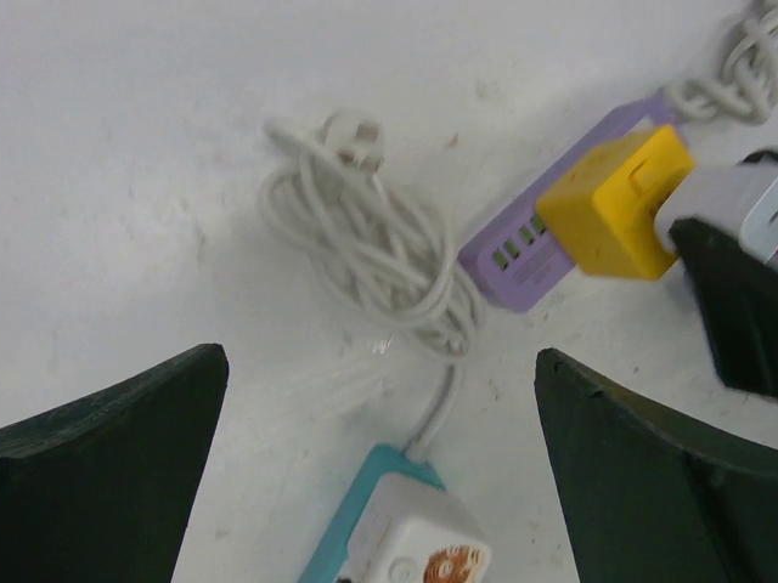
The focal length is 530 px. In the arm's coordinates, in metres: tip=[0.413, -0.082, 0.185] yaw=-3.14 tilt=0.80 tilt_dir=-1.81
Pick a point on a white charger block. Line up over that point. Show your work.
White charger block: at (753, 197)
Where the gripper would land: (320, 291)
Error right in the image ≈ 0.162 m
Error up in the image ≈ 0.052 m
Image right, in the arm's axes = (cos(yaw), sin(yaw)) = (cos(-3.14), sin(-3.14)) = (-1.000, -0.002)
Image up, in the arm's axes = (-sin(yaw), cos(yaw)) = (0.002, -1.000)
Move = error right * image right + error up * image up = 0.162 * (-1.000, -0.002) + 0.052 * (0.002, -1.000) = (-0.162, -0.052) m
New position = tip + move = (0.413, -0.082) + (-0.162, -0.052) = (0.251, -0.134) m
Distance to move = sqrt((-0.162)^2 + (-0.052)^2) = 0.170 m
Lined up to begin with (within 0.02 m)? 0.170 >= 0.02, so no
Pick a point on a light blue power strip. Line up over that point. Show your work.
Light blue power strip: at (383, 462)
Where the gripper would land: (320, 291)
Error right in the image ≈ 0.037 m
Error up in the image ≈ -0.105 m
Image right, in the arm's axes = (cos(yaw), sin(yaw)) = (cos(-3.14), sin(-3.14)) = (-1.000, -0.002)
Image up, in the arm's axes = (-sin(yaw), cos(yaw)) = (0.002, -1.000)
Move = error right * image right + error up * image up = 0.037 * (-1.000, -0.002) + (-0.105) * (0.002, -1.000) = (-0.037, 0.105) m
New position = tip + move = (0.413, -0.082) + (-0.037, 0.105) = (0.376, 0.023) m
Distance to move = sqrt((-0.037)^2 + 0.105^2) = 0.111 m
Lined up to begin with (within 0.02 m)? 0.111 >= 0.02, so no
